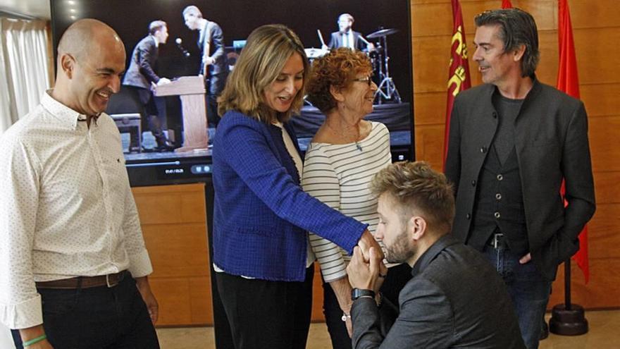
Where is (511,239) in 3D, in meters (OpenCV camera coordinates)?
(0.71, 0.23, 2.61)

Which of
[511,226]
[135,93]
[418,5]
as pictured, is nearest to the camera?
[511,226]

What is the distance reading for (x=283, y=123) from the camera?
2299 millimetres

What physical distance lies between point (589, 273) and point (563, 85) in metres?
1.21

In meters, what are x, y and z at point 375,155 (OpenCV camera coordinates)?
(0.21, -0.06, 2.36)

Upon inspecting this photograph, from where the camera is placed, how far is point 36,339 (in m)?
1.95

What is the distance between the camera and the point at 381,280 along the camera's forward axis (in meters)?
2.01

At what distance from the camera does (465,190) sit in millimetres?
2703

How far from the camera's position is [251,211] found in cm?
215

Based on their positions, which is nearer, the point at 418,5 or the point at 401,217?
the point at 401,217

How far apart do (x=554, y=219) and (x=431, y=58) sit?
6.13ft

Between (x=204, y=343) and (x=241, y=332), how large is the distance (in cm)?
224

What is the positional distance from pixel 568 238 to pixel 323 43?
4.76ft

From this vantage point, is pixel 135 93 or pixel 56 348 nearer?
pixel 56 348

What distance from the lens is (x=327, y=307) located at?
2391 millimetres

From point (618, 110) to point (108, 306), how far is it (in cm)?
326

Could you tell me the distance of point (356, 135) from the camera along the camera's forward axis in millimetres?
2375

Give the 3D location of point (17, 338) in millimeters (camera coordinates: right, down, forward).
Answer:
(-802, 451, 2047)

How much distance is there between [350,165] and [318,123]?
4.02 feet

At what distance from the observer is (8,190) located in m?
1.90

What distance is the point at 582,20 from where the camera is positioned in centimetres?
422

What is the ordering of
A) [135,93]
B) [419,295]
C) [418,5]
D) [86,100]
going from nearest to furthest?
[419,295] < [86,100] < [135,93] < [418,5]
